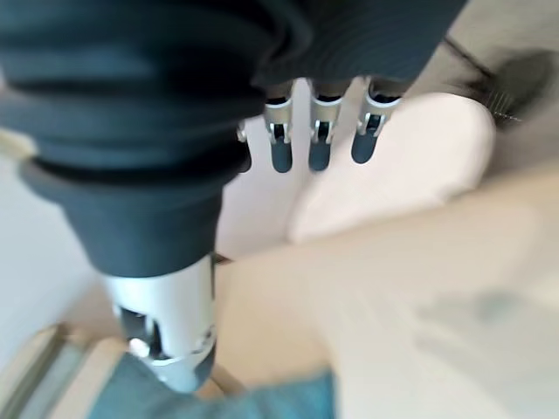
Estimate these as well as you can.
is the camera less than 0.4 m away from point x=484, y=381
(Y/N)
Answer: Y
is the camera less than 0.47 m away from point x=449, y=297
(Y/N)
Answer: Y
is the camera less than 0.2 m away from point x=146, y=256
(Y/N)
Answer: Y
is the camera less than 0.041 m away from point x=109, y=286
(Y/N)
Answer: N
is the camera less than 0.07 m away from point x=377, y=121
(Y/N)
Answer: N
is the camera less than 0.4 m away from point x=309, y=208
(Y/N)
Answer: N
